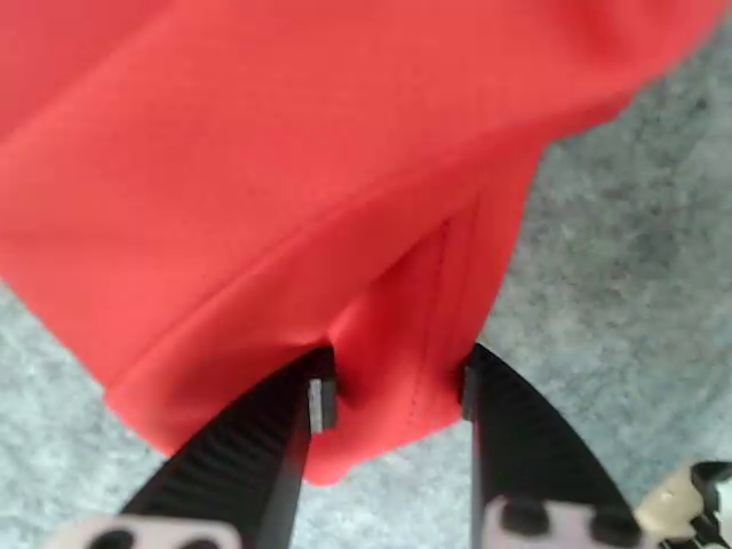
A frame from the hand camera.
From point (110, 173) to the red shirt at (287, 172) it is 3.2 centimeters.
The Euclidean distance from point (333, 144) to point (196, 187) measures 2.7 centimeters.
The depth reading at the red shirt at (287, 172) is 9.5 centimeters.
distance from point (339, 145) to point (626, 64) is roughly 5.5 centimeters
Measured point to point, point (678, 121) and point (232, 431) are 10.9 centimeters apart.
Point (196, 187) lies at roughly 9.5 centimeters from the camera.
